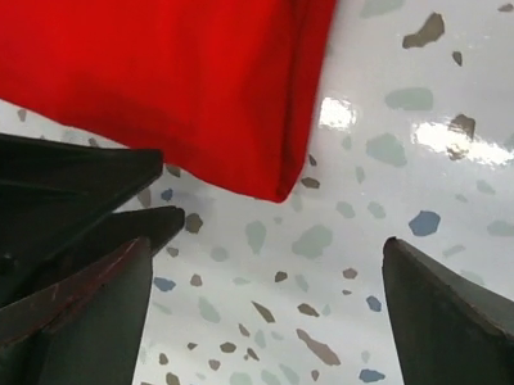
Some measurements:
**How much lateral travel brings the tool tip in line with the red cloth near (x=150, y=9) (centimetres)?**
left by 6.2 centimeters

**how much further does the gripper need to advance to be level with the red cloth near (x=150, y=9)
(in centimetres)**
16.0 centimeters

